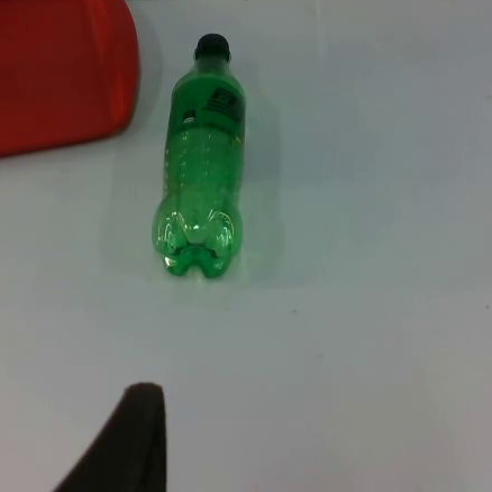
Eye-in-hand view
> If the robot collected items in top-down order as shown in the photo, which of the black cap @ [212, 45] or the bottle @ [198, 221] would be collected later?
The bottle.
> If the tray @ [18, 67] were dragged vertically to the bottom of the photo, would the bottom-right quarter contain it?
No.
> Where, left or right, would the tray @ [18, 67] be in a top-bottom flipped copy of the picture?
Left.
